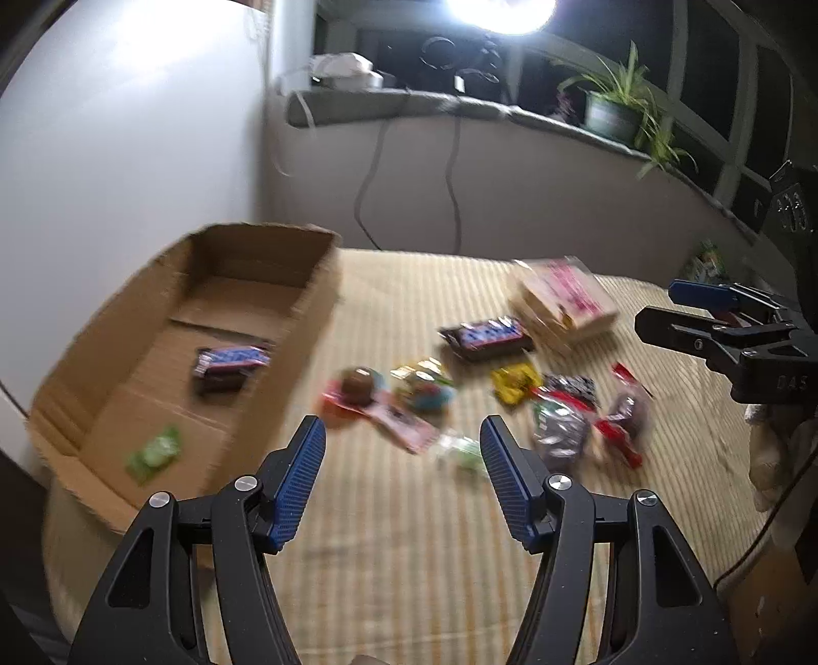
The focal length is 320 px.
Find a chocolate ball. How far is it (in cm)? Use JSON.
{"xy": [356, 379], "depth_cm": 20.8}
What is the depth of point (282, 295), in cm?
27.9
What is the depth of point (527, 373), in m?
0.23
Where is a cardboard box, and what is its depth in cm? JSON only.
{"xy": [228, 285], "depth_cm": 28.4}
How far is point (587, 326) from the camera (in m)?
0.25
